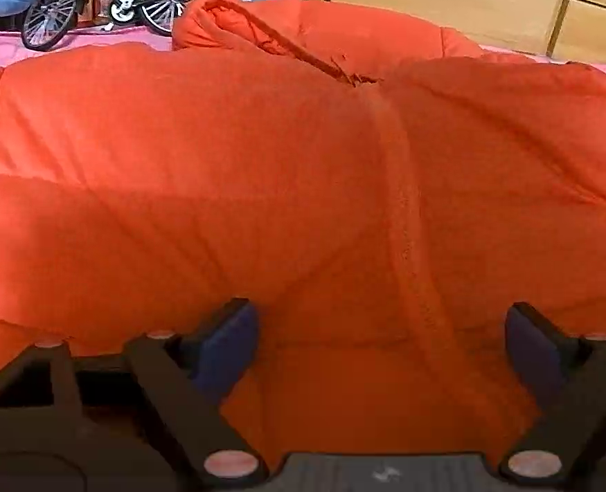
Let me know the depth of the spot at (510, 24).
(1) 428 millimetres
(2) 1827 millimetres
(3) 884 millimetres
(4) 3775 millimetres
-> 1
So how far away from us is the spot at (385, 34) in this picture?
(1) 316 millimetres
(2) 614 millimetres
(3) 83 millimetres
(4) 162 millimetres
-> 1
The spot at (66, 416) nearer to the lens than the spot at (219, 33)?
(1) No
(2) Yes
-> 2
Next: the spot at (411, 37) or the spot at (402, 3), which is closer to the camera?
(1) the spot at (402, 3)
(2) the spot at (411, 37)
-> 2
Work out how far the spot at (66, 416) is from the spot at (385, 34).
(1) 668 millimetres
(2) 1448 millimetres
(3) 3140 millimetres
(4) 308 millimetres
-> 4
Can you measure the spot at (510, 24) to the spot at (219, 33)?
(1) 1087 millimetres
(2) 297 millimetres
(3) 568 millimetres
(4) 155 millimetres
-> 2
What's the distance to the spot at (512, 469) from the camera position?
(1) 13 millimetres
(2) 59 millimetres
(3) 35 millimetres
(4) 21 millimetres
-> 2
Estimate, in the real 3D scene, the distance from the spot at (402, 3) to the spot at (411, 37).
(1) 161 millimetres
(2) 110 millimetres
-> 2
